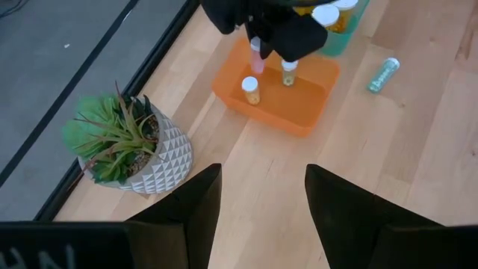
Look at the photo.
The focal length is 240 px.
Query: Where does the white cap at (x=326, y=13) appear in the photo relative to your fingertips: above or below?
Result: above
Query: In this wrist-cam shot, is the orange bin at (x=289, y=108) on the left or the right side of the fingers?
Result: right
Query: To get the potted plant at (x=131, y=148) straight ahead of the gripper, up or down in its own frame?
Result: down
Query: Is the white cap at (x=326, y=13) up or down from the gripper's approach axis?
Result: up
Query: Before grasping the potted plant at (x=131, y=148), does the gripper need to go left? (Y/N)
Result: Y
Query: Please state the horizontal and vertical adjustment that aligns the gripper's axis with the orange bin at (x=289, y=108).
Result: right by 7.8 cm, down by 4.8 cm
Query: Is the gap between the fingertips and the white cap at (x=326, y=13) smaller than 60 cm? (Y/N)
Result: Y
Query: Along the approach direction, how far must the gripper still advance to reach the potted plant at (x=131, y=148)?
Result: 18.3 cm
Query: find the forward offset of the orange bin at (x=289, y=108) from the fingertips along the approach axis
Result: 34.0 cm
